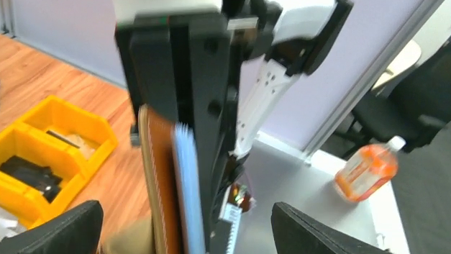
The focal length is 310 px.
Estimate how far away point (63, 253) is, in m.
0.11
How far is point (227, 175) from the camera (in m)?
0.63
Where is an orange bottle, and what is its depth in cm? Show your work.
Location: (368, 170)
Edges: (342, 196), (400, 138)
Apparent size = √((400 − 342)² + (196 − 138)²) = 82 px
Real size ≈ 20.6 cm
Depth = focal length × real size ÷ apparent size = 310 × 20.6 ÷ 82 = 77.9 cm
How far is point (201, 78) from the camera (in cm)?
16.4
